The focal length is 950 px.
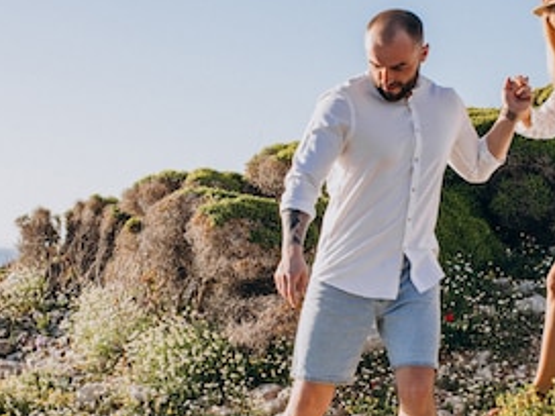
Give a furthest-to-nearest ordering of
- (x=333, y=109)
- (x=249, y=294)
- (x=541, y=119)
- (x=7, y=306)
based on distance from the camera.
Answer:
(x=7, y=306) → (x=249, y=294) → (x=541, y=119) → (x=333, y=109)

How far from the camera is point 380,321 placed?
16.4 feet

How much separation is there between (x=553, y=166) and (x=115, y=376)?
16.2 feet

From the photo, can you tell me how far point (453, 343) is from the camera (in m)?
7.73

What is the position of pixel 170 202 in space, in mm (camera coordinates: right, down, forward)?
(-1075, -47, 9647)

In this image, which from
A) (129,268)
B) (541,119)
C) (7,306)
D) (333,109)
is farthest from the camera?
(7,306)

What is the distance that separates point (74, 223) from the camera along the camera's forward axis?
1243cm

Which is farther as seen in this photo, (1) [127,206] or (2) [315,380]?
(1) [127,206]

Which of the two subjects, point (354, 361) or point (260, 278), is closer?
point (354, 361)

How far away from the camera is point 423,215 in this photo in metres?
4.73

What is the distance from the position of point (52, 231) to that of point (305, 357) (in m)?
8.81

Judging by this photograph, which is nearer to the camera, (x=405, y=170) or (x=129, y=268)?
(x=405, y=170)

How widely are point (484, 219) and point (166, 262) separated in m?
3.23

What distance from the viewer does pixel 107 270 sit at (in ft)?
35.8

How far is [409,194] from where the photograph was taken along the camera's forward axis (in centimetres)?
468

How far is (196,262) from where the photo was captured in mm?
8802

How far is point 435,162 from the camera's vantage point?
475cm

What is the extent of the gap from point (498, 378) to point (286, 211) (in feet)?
10.9

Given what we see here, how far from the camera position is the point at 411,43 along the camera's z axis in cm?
455

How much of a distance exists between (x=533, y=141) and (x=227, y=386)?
14.7 feet

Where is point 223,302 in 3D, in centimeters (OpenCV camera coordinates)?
(-47, 84, 838)

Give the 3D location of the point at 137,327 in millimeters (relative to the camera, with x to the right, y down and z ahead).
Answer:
(-1319, 1134, 9018)

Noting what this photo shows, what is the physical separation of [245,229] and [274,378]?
161cm
